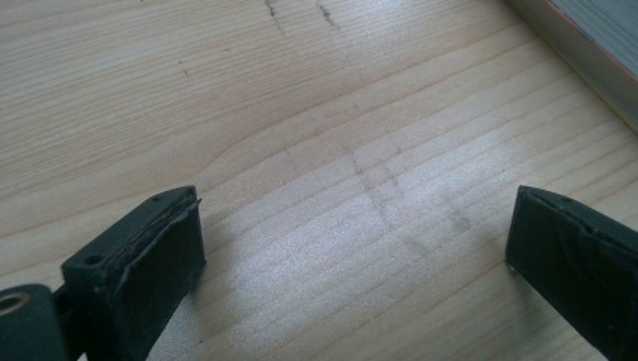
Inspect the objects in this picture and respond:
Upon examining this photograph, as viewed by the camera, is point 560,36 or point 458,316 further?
point 560,36

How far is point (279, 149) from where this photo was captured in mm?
114

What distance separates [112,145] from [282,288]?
8.0 cm

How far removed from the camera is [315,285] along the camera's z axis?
3.78 inches

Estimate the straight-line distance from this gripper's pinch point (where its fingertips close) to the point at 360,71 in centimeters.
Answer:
5.3

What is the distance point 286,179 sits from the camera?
0.359ft

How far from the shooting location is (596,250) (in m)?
0.063

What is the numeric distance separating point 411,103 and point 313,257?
6.8 cm

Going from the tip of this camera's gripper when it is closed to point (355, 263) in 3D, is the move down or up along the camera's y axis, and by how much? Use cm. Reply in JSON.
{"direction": "down", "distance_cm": 1.8}

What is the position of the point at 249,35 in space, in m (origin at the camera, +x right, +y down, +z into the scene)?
(-0.030, -0.061, 0.137)

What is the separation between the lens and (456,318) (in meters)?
0.092

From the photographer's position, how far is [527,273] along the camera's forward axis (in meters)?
0.082

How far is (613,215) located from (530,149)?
0.031 metres

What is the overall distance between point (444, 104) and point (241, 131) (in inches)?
2.97

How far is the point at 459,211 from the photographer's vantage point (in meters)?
0.105

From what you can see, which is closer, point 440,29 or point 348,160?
point 348,160

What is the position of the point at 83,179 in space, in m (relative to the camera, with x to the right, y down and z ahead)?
(-0.081, 0.000, 0.111)

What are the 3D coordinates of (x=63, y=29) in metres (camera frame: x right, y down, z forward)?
(-0.110, -0.065, 0.139)

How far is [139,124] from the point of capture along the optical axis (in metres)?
0.119

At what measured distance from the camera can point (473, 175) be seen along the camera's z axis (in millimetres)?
109

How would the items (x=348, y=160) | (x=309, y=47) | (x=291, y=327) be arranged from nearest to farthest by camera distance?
(x=291, y=327) < (x=348, y=160) < (x=309, y=47)

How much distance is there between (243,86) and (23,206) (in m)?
0.084

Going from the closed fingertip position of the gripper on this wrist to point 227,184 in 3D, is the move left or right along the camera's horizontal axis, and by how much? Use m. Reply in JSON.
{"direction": "left", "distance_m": 0.040}

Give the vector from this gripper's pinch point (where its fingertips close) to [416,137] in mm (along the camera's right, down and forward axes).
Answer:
(25, -23, 2)

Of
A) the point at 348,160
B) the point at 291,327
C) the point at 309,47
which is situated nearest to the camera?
the point at 291,327

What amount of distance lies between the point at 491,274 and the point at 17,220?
15.1 cm

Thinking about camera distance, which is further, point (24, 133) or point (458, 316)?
point (24, 133)
